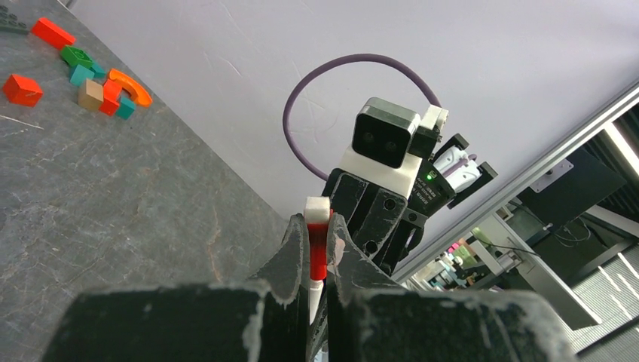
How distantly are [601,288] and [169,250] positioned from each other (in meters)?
5.39

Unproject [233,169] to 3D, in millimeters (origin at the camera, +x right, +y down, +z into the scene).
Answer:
(-220, -31, 791)

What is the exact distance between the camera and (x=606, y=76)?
2.323ft

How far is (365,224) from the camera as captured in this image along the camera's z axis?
8.58 inches

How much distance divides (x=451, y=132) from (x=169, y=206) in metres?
0.61

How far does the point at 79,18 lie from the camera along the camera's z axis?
72.2 centimetres

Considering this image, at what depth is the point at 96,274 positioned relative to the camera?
0.33 metres

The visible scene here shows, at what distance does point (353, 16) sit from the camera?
700 mm

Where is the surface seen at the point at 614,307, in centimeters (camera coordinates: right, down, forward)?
(355.0, 153.3, 395.6)

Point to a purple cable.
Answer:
[354,57]

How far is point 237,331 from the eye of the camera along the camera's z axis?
0.03 metres

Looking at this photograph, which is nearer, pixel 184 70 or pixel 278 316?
pixel 278 316

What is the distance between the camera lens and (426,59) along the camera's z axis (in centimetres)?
71.6

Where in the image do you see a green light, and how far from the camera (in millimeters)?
(429,176), 295 millimeters

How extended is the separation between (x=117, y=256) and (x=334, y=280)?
14.53 inches

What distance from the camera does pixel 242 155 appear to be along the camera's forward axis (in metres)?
0.78

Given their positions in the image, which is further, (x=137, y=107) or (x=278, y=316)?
(x=137, y=107)

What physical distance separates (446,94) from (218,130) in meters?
0.53
